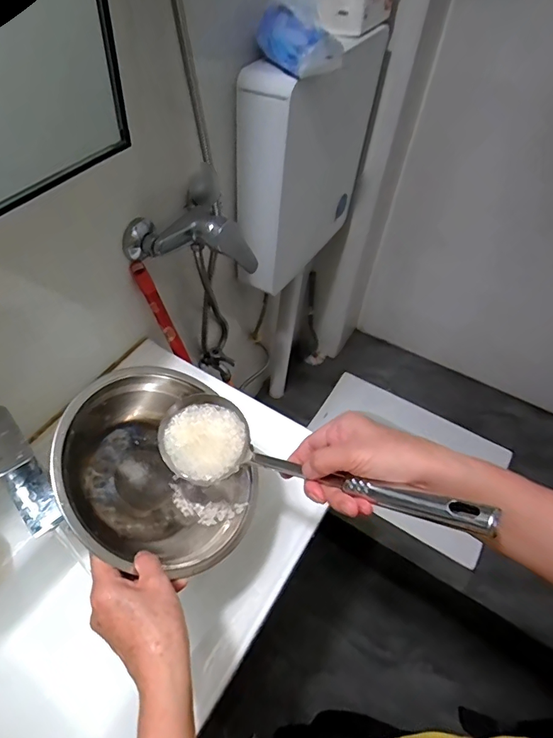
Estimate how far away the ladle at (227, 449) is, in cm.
38.4
